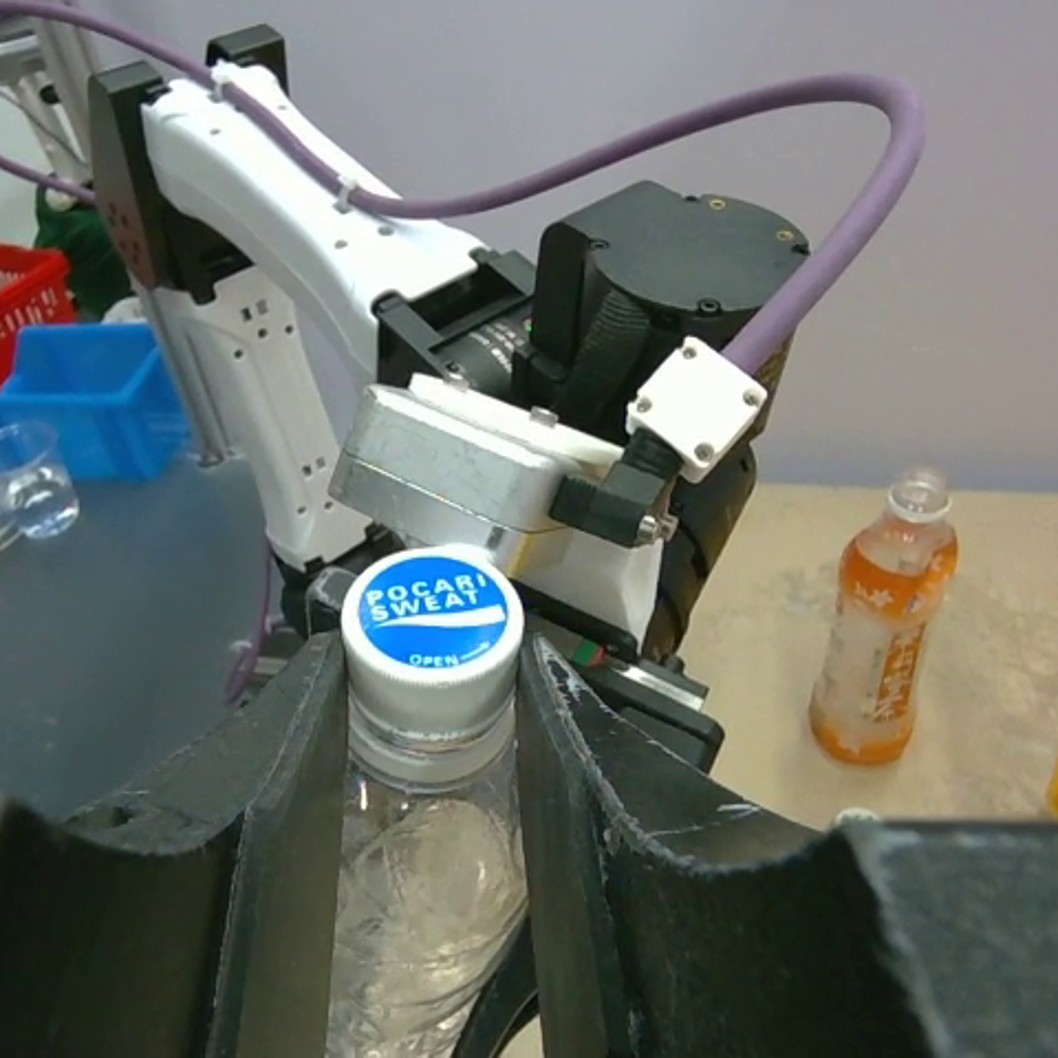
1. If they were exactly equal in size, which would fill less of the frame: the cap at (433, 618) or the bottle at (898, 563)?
the bottle
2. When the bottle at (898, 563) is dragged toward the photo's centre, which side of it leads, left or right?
left
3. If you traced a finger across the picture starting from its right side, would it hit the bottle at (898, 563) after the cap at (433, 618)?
no
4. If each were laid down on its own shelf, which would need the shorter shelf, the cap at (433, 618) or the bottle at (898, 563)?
the cap
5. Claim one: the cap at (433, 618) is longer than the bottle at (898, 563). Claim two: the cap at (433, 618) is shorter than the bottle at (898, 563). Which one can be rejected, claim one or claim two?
claim one
